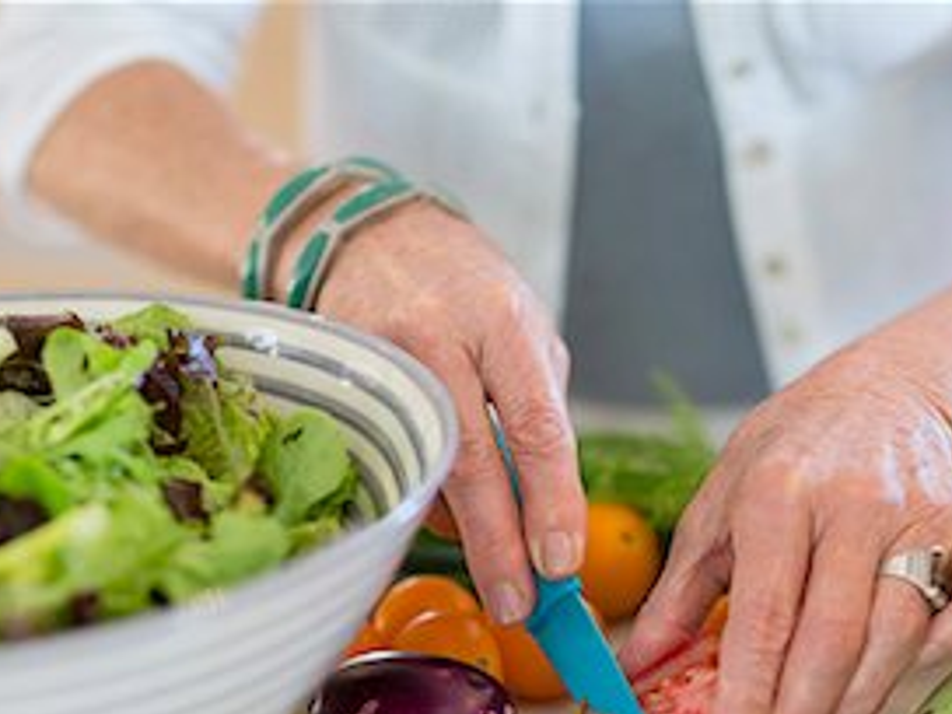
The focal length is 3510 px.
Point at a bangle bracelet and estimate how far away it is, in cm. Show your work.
Position in the image: (299, 208)
Edge pixels: (239, 271), (372, 159)
Apparent span = sqrt((372 - 239)^2 + (271 - 159)^2) = 174 px
Actual span ≈ 6.9 cm
Distance from the camera = focal length * actual span / apparent span = 3510 * 6.9 / 174 = 139.2 cm
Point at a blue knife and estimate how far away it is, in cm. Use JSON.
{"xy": [589, 659], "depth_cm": 122.5}
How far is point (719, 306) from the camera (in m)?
1.74
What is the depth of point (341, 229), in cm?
135.9
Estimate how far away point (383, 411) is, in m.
1.18
